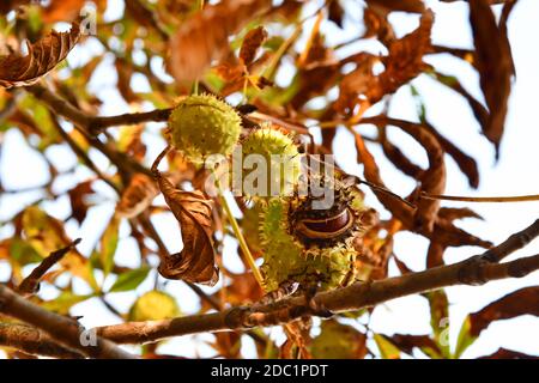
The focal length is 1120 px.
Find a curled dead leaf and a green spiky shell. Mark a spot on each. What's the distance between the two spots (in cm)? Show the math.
Curled dead leaf: at (191, 233), depth ≈ 72.2 cm
Green spiky shell: at (298, 256), depth ≈ 73.6 cm
Offset across the image ≈ 7.1 cm
Depth offset = 73.6 − 72.2 = 1.4 cm
Straight-line distance = √(offset across the image² + depth offset²) = √(7.1² + 1.4²) = 7.2 cm
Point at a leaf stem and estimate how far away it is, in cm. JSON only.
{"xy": [238, 233], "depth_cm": 75.0}
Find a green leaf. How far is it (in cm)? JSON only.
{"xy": [109, 244], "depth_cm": 98.7}
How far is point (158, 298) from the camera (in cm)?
92.8
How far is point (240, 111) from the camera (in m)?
0.783
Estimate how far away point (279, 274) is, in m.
0.733
